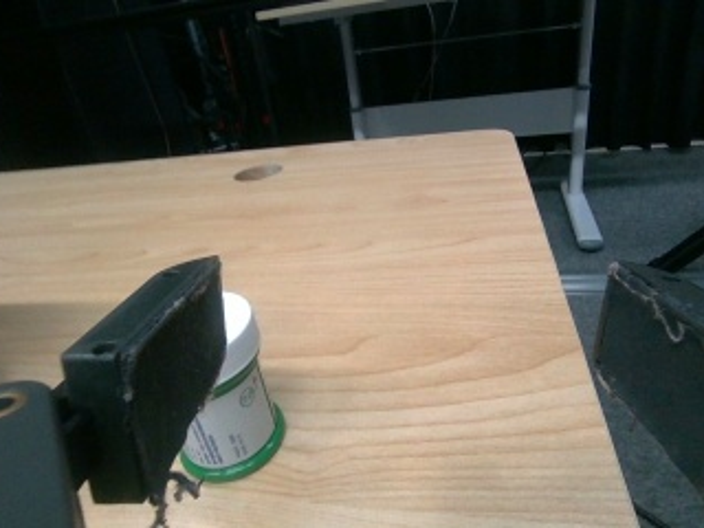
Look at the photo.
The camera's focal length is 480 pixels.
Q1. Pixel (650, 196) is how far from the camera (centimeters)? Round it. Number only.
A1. 174

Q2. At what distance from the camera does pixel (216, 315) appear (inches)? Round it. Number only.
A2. 4

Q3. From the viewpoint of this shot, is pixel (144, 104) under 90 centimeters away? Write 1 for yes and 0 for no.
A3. 0

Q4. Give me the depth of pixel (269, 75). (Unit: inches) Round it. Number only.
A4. 79

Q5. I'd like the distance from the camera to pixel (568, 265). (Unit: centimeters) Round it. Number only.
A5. 143

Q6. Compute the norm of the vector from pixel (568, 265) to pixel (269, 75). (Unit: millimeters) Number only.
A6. 1409

